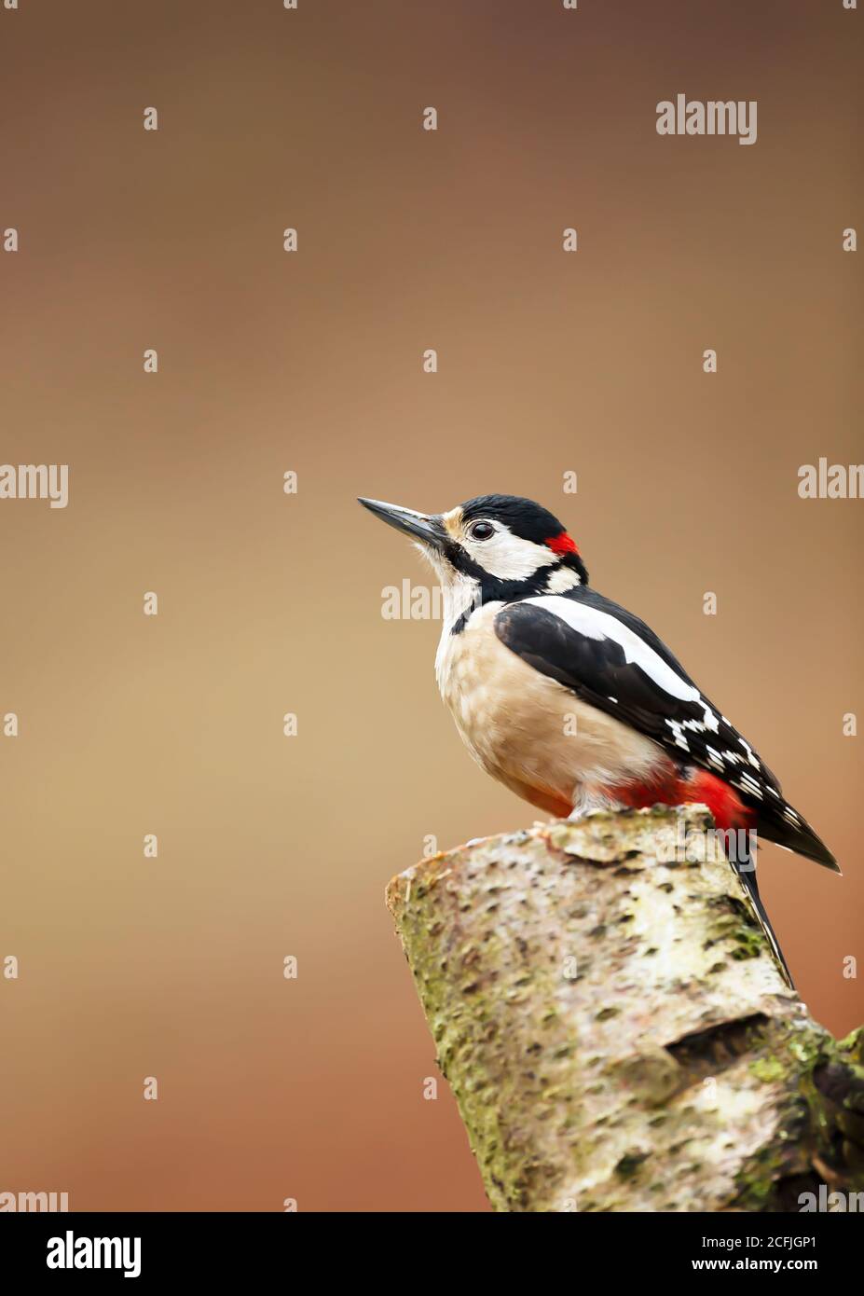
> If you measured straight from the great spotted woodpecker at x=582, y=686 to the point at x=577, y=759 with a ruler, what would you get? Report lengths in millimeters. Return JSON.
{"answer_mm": 24}
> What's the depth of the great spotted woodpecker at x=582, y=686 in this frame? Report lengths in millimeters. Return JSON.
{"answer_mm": 603}
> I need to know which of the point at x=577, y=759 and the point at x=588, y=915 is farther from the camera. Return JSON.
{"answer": "point at x=577, y=759"}
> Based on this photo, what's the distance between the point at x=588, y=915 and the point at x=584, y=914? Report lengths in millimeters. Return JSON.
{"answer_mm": 1}
